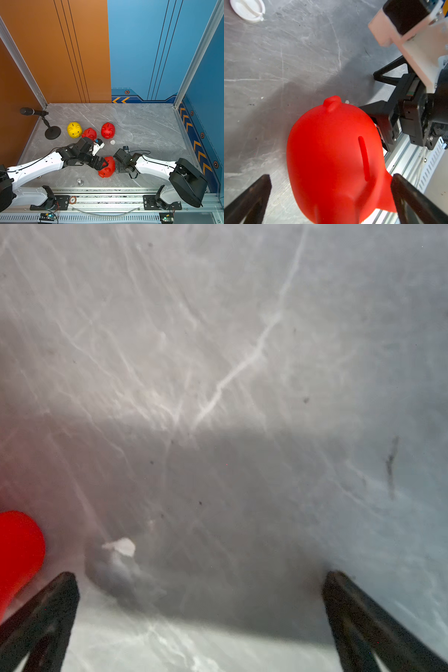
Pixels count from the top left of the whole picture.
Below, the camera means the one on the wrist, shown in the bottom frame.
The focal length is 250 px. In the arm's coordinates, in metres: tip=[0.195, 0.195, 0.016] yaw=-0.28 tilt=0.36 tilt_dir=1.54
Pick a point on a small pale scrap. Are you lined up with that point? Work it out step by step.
Small pale scrap: pixel (121, 547)
Spot straight below the gripper: (203, 575)
Offset right in the image ≈ -0.034 m
Offset up in the image ≈ 0.009 m
Image right, in the arm's axes = (cos(yaw), sin(yaw)) = (cos(-0.28), sin(-0.28)) = (0.961, -0.276)
Image up, in the arm's axes = (-sin(yaw), cos(yaw)) = (0.276, 0.961)
Move = offset right × image right + offset up × image up = -0.034 × (0.961, -0.276) + 0.009 × (0.276, 0.961) = (-0.030, 0.018) m
Goal = tip + move = (0.195, 0.195) + (-0.030, 0.018) = (0.165, 0.213) m
Length of the move = √((-0.030)² + 0.018²) = 0.035 m
Lined up (within 0.02 m)? 0.035 ≥ 0.02, so no
